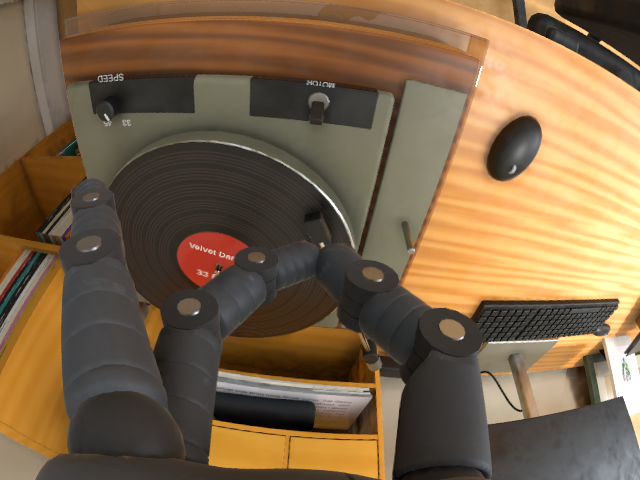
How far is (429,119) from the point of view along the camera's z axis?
27.7cm

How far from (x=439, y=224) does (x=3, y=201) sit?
1.24 metres

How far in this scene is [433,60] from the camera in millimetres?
245

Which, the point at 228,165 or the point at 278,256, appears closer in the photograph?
the point at 278,256

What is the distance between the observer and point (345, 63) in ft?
0.83

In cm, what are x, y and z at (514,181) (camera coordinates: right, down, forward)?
(27.8, -8.4, 41.1)

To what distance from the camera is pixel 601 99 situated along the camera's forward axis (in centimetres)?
30.8

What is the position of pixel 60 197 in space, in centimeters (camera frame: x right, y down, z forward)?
(-89.1, -14.6, 88.1)

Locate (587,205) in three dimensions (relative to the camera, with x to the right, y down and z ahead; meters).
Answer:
(0.450, -0.058, 0.425)

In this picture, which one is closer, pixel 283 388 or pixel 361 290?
pixel 361 290

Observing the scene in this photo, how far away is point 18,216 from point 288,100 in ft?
3.77

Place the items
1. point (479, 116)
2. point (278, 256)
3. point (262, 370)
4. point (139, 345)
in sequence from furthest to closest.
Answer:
point (262, 370) → point (479, 116) → point (278, 256) → point (139, 345)

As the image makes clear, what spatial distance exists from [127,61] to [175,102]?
0.236 feet

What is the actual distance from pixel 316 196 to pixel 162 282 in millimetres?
236

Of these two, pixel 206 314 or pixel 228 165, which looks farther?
pixel 228 165

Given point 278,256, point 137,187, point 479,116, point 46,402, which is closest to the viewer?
point 278,256

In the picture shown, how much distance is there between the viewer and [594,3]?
290mm

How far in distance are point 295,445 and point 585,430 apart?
0.67 metres

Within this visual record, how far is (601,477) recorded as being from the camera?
1.310 ft

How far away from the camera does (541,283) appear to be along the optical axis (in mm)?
554

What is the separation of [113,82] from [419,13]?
12.44 inches

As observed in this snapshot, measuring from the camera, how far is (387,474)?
637 mm

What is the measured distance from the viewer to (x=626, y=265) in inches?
20.29
